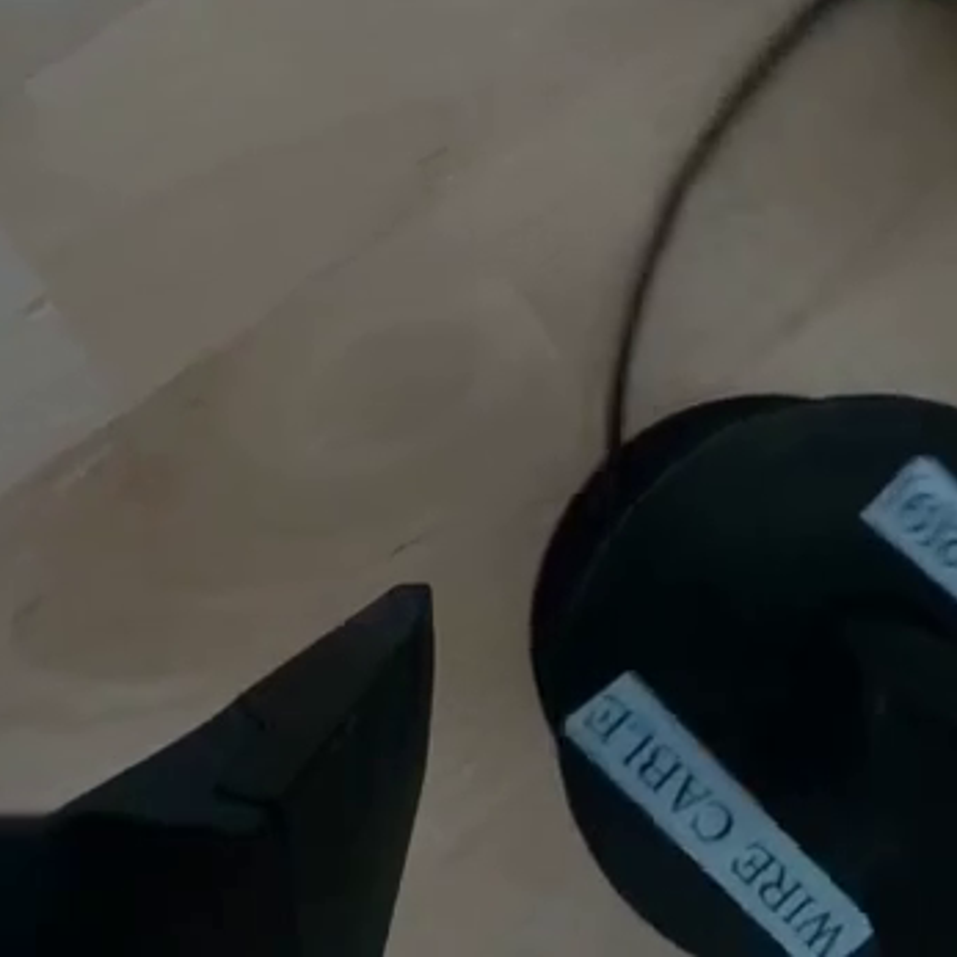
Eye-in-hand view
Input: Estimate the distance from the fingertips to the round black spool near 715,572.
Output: 2.1 centimeters
